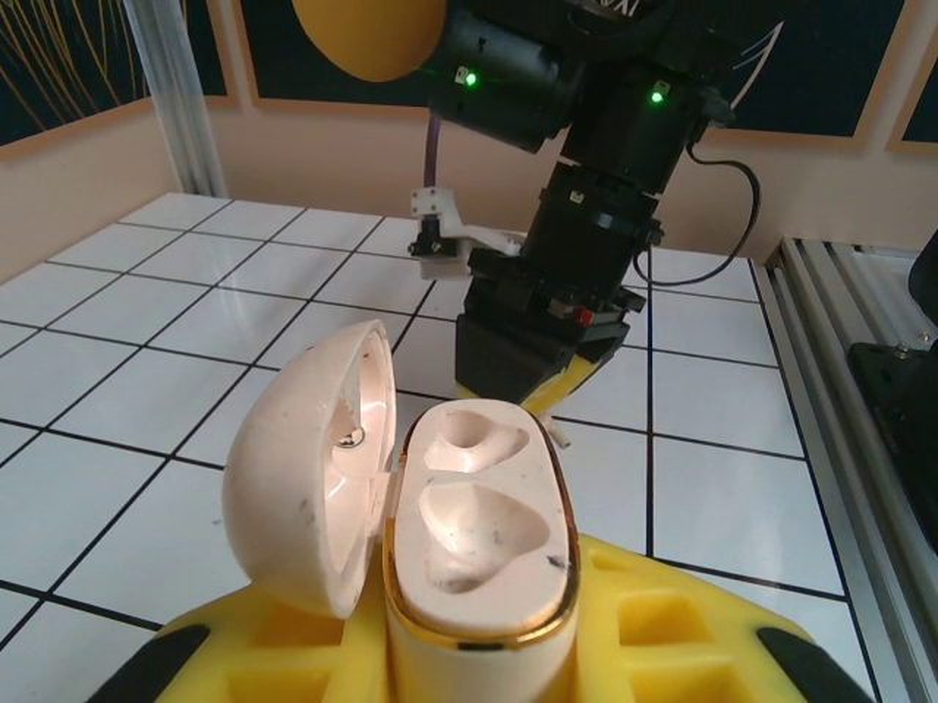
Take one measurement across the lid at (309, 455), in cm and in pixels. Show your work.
Real size ~ 3.4 cm
Edges: (287, 602), (327, 339)
Apparent size = sqrt((327 - 287)**2 + (602 - 339)**2) = 266 px
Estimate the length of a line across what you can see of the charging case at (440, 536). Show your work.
Real size ~ 4.4 cm
Edges: (261, 395), (572, 640)
Apparent size = sqrt((572 - 261)**2 + (640 - 395)**2) = 396 px
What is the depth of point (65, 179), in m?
0.597
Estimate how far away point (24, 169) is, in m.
0.555
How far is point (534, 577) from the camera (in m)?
0.062
